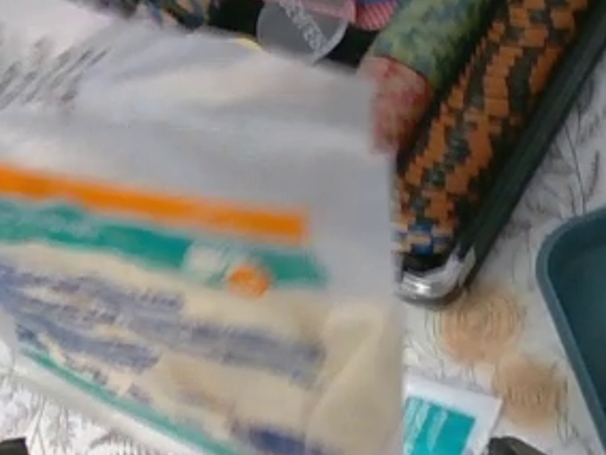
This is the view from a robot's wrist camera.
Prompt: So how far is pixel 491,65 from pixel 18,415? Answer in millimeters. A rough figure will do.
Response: 294

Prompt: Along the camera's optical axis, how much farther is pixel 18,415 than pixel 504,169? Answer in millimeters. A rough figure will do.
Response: 73

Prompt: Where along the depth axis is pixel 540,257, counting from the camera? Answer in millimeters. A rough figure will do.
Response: 385

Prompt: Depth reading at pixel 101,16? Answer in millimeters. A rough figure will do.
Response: 114

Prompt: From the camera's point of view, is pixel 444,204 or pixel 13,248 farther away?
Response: pixel 444,204

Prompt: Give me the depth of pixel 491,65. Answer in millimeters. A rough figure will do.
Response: 426

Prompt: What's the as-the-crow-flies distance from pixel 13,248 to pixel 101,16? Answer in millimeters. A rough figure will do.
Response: 32

